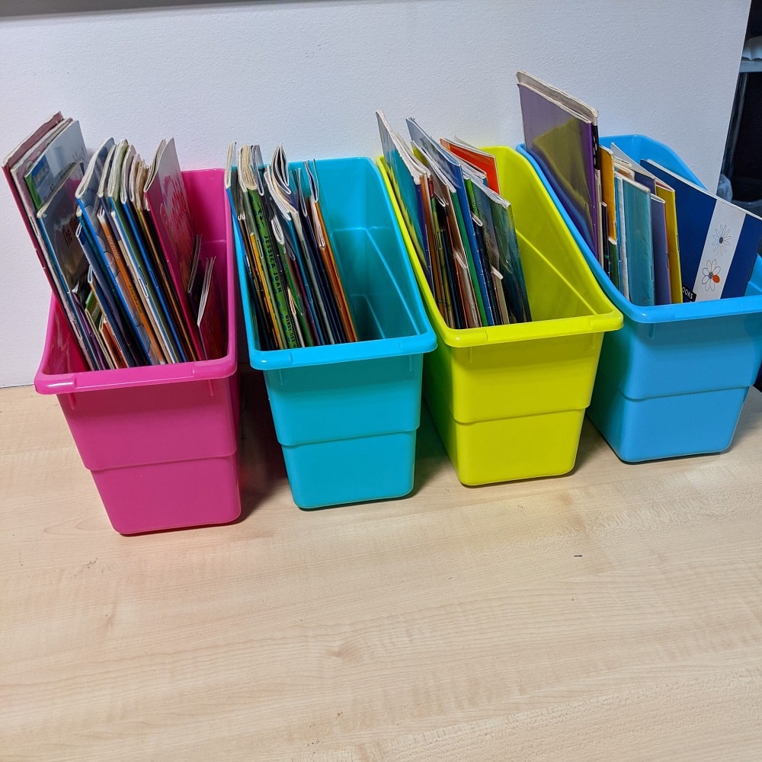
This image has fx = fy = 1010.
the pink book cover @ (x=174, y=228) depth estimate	33.3 in
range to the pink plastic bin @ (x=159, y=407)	30.9 in
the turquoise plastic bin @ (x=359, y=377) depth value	31.5 in
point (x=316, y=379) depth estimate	31.2 in
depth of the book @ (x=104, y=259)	30.5 in
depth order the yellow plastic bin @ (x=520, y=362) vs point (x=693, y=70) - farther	Point (x=693, y=70)
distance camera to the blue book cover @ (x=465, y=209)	32.0 in
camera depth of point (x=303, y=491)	34.0 in
